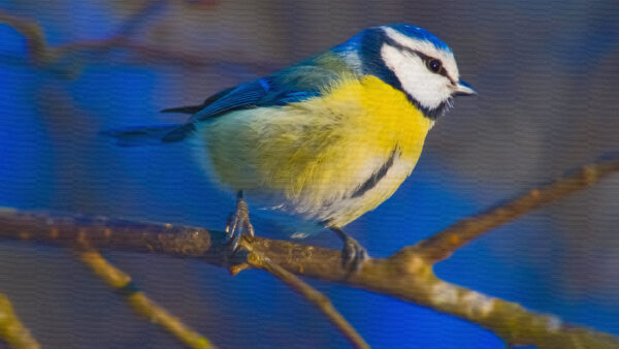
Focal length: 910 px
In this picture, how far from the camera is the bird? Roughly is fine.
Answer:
about 10 inches
